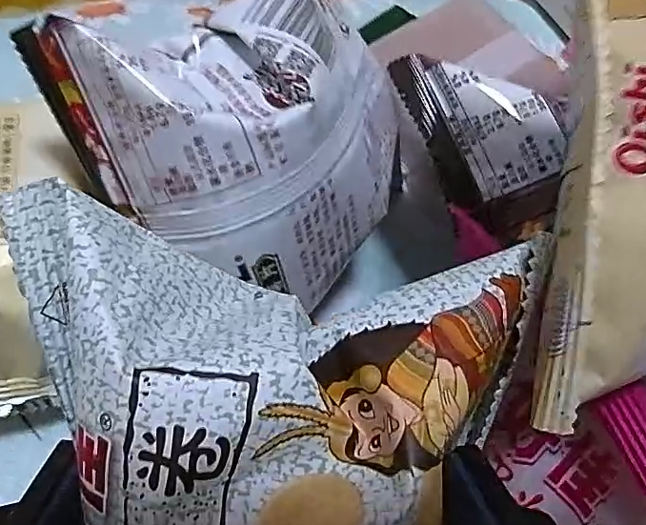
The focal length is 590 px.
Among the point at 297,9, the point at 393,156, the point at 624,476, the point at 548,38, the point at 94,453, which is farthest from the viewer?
the point at 548,38

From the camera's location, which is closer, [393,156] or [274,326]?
[274,326]

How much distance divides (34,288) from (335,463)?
5.8 centimetres

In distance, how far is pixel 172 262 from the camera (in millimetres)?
100

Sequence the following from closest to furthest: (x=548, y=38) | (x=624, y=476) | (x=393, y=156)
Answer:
(x=624, y=476) < (x=393, y=156) < (x=548, y=38)

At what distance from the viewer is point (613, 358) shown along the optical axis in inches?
3.93

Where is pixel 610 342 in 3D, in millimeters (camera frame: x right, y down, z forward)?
(53, 14, 99)

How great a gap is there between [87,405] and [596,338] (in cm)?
8.9

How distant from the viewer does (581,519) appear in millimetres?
124

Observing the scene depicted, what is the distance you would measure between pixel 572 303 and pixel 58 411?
146mm

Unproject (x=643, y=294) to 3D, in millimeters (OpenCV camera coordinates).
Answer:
(59, 5, 96)

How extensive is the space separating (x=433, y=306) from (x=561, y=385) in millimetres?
29

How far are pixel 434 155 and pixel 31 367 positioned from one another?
0.435 ft

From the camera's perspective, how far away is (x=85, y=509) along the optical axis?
86 millimetres

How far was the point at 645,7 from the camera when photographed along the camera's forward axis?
9.0cm

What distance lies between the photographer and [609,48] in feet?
0.310

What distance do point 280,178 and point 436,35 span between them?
0.488 feet

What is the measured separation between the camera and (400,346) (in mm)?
103

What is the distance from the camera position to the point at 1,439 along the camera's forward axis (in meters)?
0.152

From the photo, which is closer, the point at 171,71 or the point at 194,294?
the point at 194,294

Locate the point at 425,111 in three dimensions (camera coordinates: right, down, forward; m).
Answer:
(0.032, -0.047, 0.178)

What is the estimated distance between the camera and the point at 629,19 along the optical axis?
0.092 meters

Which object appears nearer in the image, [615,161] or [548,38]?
[615,161]
